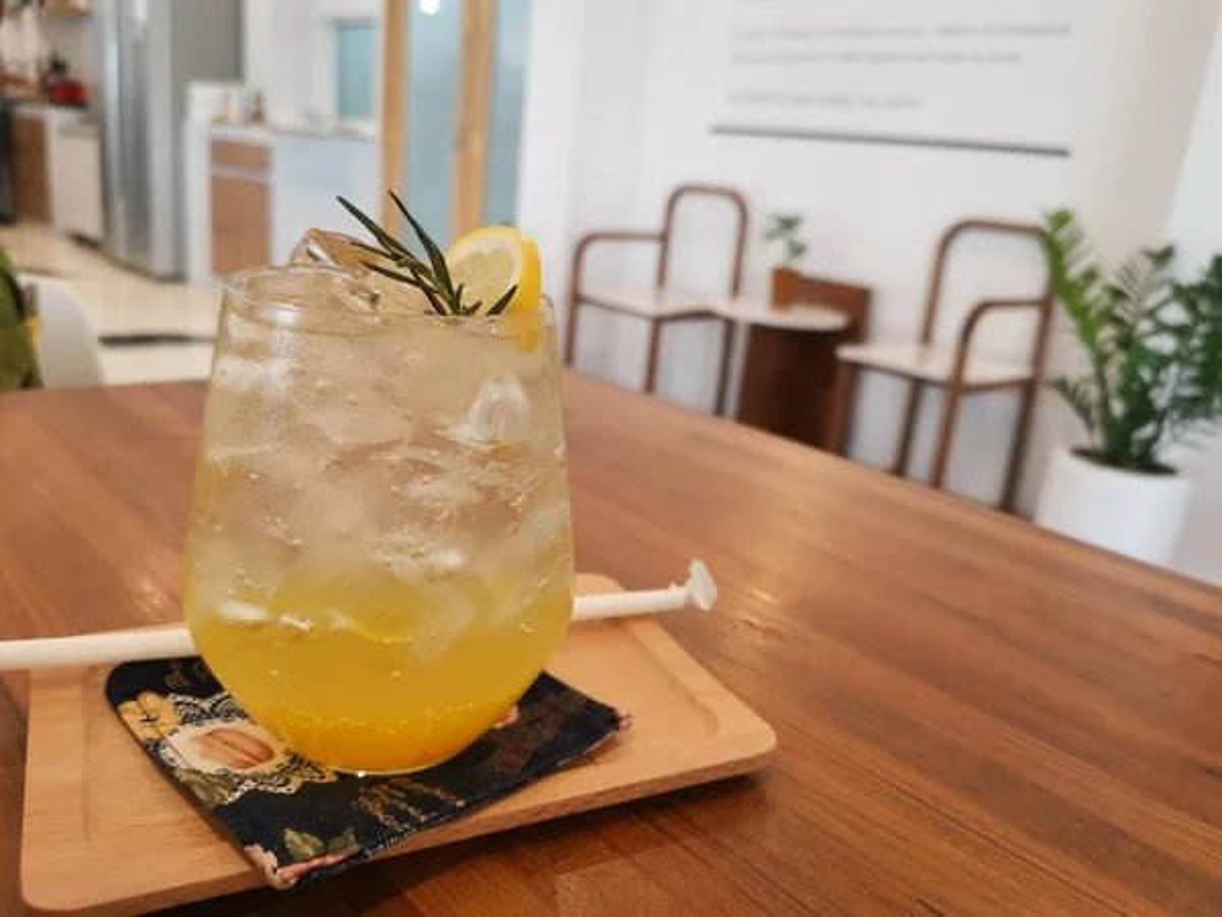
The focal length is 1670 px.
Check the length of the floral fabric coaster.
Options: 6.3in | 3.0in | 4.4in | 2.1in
4.4in
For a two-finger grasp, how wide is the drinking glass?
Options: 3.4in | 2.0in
3.4in
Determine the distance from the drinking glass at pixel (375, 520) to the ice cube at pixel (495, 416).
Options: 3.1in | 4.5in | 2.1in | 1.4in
1.4in
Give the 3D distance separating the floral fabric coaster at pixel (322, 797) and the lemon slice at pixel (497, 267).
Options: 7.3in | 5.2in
5.2in
